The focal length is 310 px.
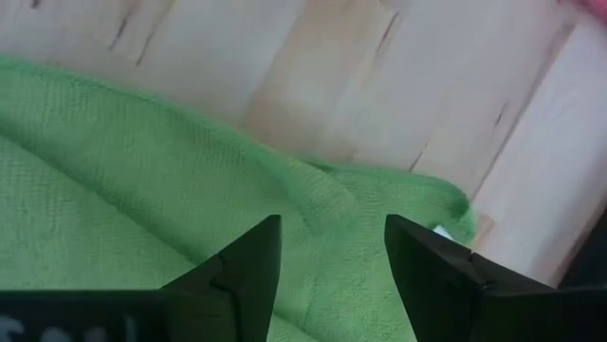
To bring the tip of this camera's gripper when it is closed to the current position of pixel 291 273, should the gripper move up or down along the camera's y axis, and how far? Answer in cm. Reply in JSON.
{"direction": "down", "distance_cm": 3.1}

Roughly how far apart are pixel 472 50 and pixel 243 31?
0.380ft

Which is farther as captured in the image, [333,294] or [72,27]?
[333,294]

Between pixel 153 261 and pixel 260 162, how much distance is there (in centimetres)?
6.4

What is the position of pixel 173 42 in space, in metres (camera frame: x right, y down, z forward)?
(-0.053, -0.052, 0.123)

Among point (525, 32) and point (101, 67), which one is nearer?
point (101, 67)

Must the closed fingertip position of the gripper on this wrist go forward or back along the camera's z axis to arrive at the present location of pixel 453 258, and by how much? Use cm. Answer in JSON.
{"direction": "back", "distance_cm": 3.8}

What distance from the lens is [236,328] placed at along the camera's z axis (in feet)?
0.19

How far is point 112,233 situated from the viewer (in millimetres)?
129

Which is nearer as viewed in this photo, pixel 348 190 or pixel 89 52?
pixel 89 52

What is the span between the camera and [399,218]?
0.327 feet

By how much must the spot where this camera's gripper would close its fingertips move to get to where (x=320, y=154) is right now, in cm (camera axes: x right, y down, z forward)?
(-0.3, -2.7, 3.8)

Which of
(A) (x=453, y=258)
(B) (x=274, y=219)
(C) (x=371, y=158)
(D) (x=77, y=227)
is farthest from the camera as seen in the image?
(C) (x=371, y=158)

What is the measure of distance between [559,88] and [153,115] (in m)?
0.21

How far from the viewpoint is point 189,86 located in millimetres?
127

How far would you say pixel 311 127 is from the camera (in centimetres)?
14.3

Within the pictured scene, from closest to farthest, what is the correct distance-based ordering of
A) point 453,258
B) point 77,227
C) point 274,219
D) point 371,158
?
point 453,258 → point 274,219 → point 77,227 → point 371,158

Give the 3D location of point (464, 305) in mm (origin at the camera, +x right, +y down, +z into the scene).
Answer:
(33, 27, 63)

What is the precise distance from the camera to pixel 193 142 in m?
0.13

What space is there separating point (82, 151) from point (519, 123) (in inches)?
8.51

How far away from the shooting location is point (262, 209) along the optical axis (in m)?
0.14

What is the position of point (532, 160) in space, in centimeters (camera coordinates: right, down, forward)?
(13.5, -0.7, 18.0)

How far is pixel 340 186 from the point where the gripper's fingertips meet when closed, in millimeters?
41

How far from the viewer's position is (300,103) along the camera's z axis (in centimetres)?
14.0

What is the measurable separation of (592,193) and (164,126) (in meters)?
0.26

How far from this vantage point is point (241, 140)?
13.4 centimetres

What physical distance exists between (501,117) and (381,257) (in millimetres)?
102
